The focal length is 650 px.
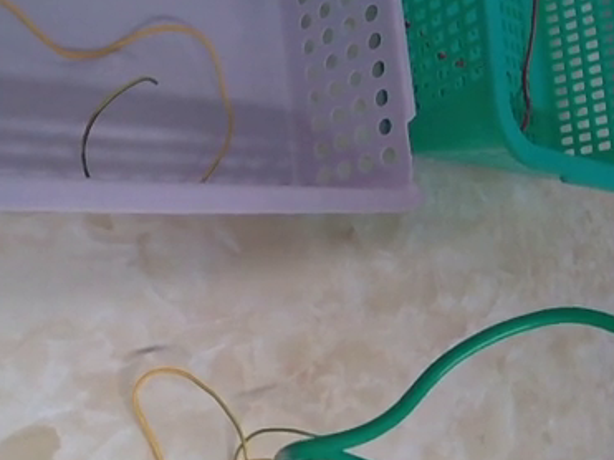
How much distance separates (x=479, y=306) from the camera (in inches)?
18.34

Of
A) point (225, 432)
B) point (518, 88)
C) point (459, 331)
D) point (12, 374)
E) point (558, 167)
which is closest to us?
point (12, 374)

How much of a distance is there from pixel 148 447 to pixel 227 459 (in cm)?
4.4

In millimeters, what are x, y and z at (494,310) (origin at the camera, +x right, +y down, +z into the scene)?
(136, 59, 476)

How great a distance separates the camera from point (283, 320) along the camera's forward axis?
35.2cm

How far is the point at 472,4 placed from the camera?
1.155ft

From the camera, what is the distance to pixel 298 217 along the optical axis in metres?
0.370

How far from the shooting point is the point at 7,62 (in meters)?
0.276

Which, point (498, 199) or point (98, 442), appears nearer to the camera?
point (98, 442)

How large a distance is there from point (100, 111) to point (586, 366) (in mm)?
448

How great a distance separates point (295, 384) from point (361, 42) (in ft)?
0.599

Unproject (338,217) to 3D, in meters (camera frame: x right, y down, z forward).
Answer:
(0.018, -0.007, 0.391)

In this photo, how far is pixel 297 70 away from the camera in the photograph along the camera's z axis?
373 mm

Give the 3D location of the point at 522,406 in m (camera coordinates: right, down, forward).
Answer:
(0.159, 0.130, 0.480)

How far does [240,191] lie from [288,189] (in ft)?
0.076

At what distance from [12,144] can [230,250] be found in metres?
0.117

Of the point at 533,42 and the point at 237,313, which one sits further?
the point at 533,42

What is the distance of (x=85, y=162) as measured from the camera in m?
0.292

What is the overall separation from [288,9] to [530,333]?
301 mm

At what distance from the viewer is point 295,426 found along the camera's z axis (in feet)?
1.131

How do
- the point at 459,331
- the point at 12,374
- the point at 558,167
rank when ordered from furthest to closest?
the point at 459,331 > the point at 558,167 > the point at 12,374

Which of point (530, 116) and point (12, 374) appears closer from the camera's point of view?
point (12, 374)

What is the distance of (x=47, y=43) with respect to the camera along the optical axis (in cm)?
28.9
